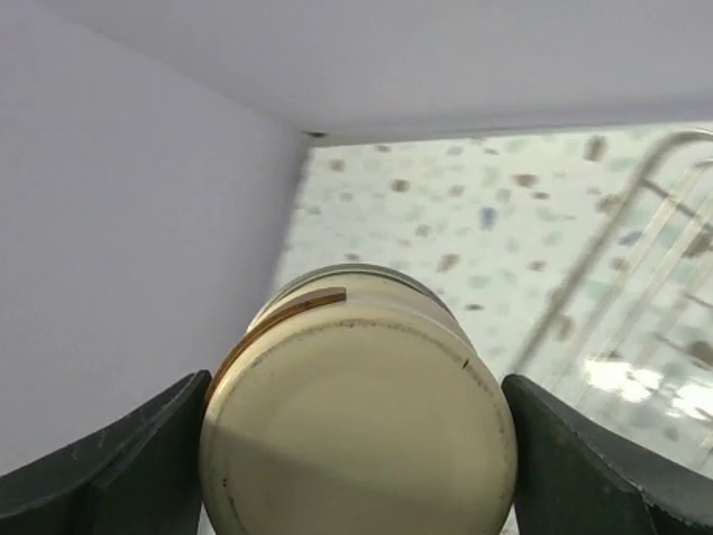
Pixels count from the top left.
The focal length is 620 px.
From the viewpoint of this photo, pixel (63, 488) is 7.9 cm away.
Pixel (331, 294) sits 12.6 cm from the camera.
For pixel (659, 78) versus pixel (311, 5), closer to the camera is pixel (659, 78).
